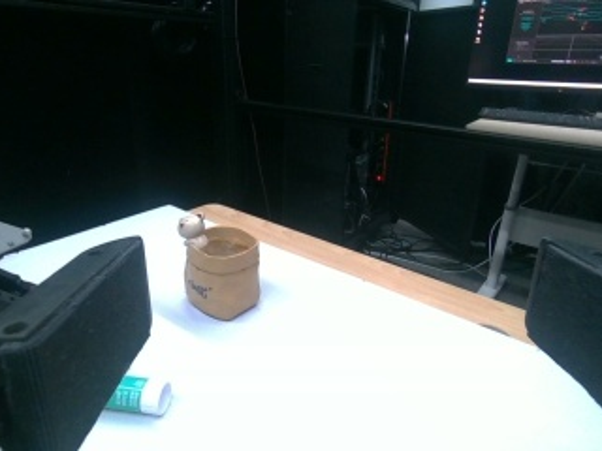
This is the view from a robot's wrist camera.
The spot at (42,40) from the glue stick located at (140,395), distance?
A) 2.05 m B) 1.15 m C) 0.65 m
B)
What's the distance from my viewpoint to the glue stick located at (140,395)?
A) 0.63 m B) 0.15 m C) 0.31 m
C)
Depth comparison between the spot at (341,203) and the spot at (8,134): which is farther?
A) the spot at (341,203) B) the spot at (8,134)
A)
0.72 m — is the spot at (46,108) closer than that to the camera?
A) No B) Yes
A)
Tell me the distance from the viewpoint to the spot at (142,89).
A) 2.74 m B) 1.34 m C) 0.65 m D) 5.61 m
B)
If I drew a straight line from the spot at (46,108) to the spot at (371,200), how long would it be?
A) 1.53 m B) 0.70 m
A)
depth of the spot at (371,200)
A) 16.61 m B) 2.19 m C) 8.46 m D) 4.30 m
B)
